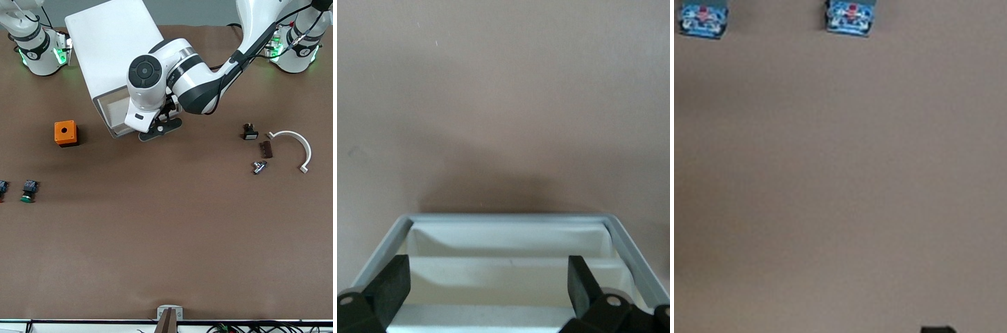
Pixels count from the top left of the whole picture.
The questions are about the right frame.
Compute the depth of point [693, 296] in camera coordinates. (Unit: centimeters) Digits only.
62.1
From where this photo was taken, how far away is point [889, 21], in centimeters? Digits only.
53.0
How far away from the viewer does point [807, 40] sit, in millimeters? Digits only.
529
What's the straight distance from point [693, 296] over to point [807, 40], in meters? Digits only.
0.264
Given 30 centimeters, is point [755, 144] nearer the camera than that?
no
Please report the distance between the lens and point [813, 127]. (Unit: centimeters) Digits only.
56.2
